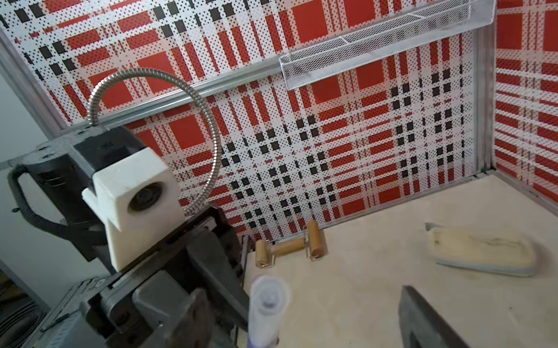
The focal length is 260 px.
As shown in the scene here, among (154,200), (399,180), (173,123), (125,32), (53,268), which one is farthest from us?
(53,268)

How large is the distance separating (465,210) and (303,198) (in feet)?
1.361

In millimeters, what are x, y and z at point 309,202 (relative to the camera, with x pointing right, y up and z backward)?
(94, -77, -774)

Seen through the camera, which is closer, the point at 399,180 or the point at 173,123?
the point at 173,123

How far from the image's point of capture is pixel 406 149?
0.705 meters

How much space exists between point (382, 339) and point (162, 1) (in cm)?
73.7

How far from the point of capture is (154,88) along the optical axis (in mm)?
625

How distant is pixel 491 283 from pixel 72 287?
115.3cm

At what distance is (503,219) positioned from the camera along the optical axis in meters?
0.537

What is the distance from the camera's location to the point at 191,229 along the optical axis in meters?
0.212

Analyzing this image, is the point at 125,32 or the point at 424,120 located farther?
the point at 424,120

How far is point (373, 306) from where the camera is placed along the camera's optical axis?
49.8 centimetres

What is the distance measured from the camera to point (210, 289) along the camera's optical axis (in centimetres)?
18.1

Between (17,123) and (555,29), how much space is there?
46.42 inches

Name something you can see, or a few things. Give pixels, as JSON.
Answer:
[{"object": "cap", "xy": [268, 311]}]

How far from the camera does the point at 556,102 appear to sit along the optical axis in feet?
1.538

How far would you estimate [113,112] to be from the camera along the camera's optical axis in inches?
25.12

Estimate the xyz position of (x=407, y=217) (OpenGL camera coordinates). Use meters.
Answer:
(0.331, -0.102, -0.645)
